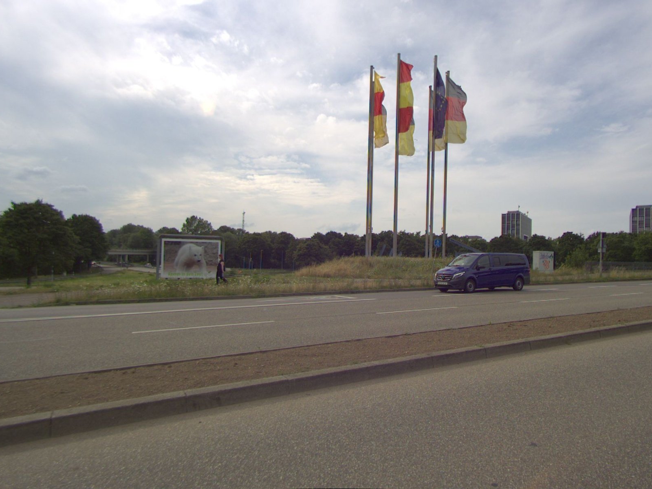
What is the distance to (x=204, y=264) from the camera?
182 feet

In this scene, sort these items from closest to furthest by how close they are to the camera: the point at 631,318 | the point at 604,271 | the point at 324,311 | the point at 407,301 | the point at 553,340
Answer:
the point at 553,340
the point at 631,318
the point at 324,311
the point at 407,301
the point at 604,271

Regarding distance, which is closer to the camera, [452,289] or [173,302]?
[173,302]

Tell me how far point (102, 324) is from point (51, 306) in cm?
618

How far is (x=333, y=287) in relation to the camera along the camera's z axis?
62.4 feet

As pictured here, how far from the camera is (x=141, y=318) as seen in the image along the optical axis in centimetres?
974

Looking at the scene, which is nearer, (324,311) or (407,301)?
(324,311)

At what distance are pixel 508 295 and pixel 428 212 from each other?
23.5 meters

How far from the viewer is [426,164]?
44.2m

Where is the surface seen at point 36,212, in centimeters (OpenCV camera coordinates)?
(-4251, -455, 6054)

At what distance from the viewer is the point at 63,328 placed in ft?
28.1

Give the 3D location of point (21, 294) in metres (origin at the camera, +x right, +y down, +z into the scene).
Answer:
(-13.15, 2.09, 17.77)

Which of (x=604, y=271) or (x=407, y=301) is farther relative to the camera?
(x=604, y=271)

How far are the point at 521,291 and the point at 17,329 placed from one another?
17155 mm

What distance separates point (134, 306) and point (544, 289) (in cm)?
1647

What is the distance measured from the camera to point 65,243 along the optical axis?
63.3 m

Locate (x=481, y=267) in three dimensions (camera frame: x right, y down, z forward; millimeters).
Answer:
(7346, 1052, 18727)

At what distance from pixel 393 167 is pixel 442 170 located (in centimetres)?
643

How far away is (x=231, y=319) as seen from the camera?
953cm

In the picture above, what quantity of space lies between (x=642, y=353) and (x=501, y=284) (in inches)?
649

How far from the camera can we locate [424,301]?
13.1 m

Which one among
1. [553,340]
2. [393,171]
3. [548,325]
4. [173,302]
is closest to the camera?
[553,340]

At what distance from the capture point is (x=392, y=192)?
123 feet
